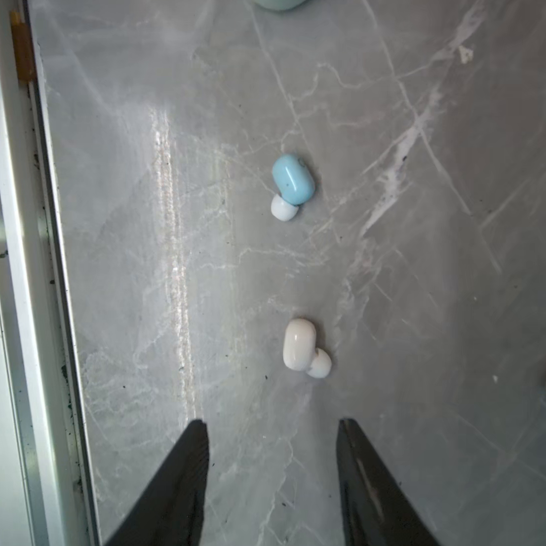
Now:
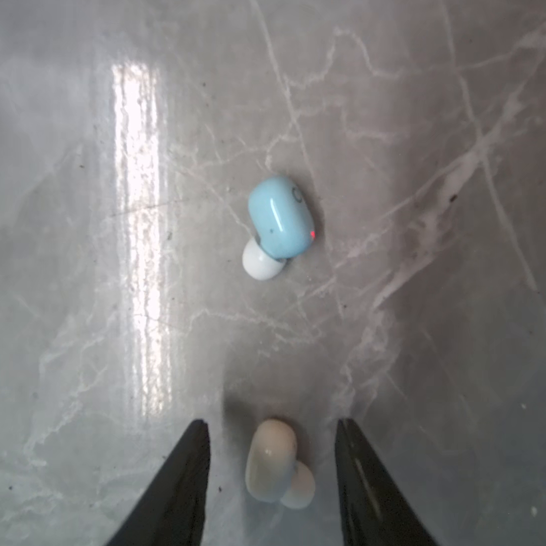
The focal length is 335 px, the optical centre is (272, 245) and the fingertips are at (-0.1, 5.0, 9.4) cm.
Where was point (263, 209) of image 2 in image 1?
[281, 172]
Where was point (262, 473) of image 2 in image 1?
[294, 352]
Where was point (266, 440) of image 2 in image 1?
[295, 330]
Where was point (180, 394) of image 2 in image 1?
[235, 308]
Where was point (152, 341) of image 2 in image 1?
[215, 272]
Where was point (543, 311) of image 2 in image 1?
[477, 228]
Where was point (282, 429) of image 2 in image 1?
[306, 324]
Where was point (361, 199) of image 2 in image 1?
[344, 165]
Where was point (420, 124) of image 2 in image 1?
[376, 114]
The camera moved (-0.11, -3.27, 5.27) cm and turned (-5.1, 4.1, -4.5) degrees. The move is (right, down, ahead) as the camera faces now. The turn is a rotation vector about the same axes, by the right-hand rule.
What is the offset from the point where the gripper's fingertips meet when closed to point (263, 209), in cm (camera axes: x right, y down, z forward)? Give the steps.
In image 1: (281, 172)
Lens distortion: small
With the camera's turn undone = (281, 172) rotated by (5.1, -4.1, 4.5) degrees = (264, 140)
Shift in y = 140 - 209 = -69 px
Pixels from centre = 140 - 245 = -105 px
Depth = (focal length · move down - pixels from centre · move ahead) / shift = (335 · (-3.27) - (-105) · 5.27) / (-69) = (-1095.45 - (-553.35)) / (-69) = -542.1 / (-69) = 7.9 cm
Right of the camera = (x - centre x) · depth / focal length = (263 - 272) · 7.9 / 335 = -0.2 cm
Down from the camera = (y - centre y) · depth / focal length = (209 - 245) · 7.9 / 335 = -0.8 cm
From the fingertips = (right, down, depth) - fingertips = (-0.2, -0.8, 7.9) - (-0.1, 5.0, 9.4) = (-0.1, -5.8, -1.5) cm
If I closed now, would that point be between the fingertips? no
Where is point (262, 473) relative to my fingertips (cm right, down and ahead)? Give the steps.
In image 1: (294, 352)
Lens distortion: small
With the camera's turn undone = (294, 352) rotated by (5.1, -4.1, 4.5) degrees = (263, 320)
Shift in y = 320 - 473 = -153 px
Pixels from centre = 320 - 245 = 75 px
Depth = (focal length · move down - pixels from centre · move ahead) / shift = (335 · (-3.27) - 75 · 5.27) / (-153) = (-1095.45 - 395.25) / (-153) = -1490.7 / (-153) = 9.7 cm
Right of the camera ≈ -0.3 cm
Down from the camera ≈ 6.2 cm
From the fingertips = (right, down, depth) - fingertips = (-0.3, 6.2, 9.7) - (-0.1, 5.0, 9.4) = (-0.2, 1.2, 0.3) cm
If I closed now, would that point be between the fingertips? maybe
